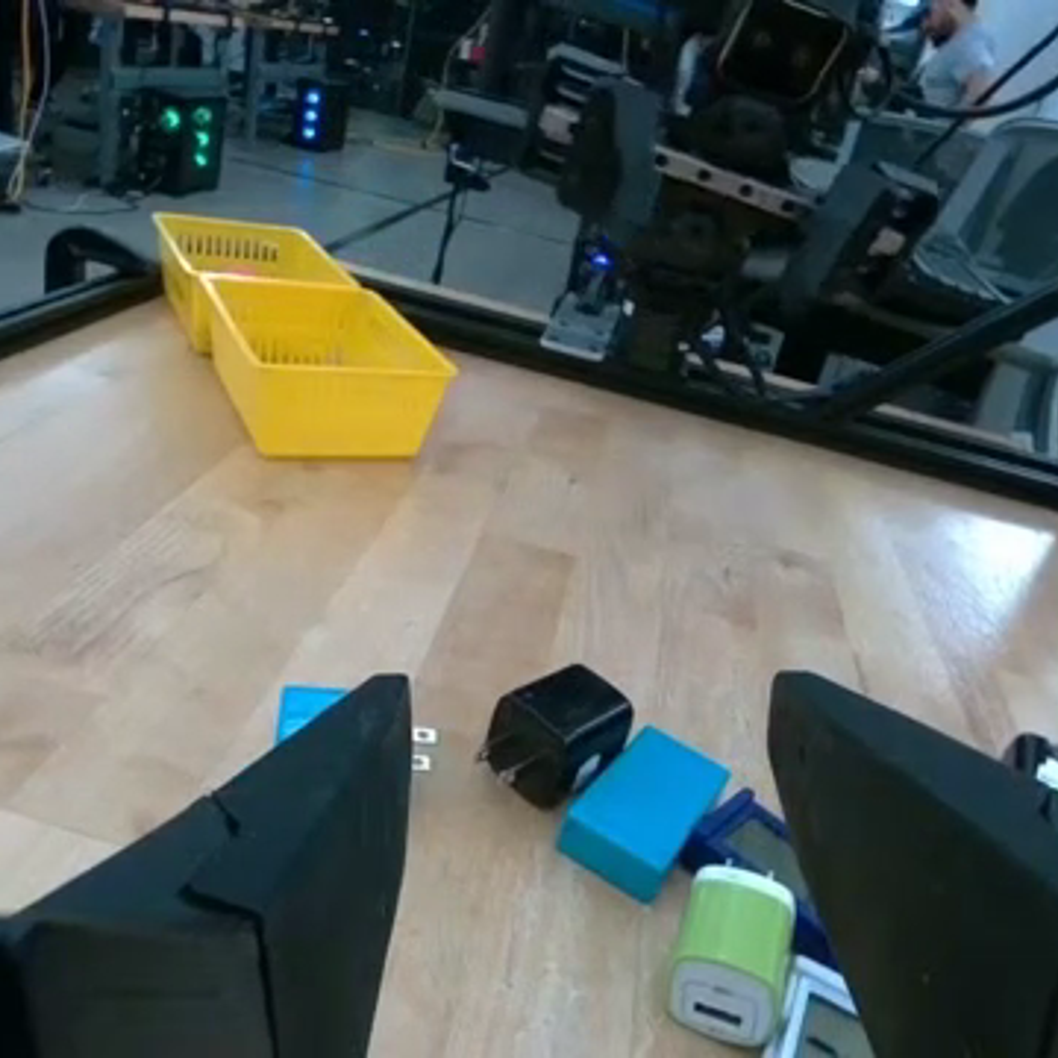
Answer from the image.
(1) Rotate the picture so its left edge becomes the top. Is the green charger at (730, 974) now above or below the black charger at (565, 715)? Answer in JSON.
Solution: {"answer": "below"}
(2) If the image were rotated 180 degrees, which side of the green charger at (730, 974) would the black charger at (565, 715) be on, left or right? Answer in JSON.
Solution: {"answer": "right"}
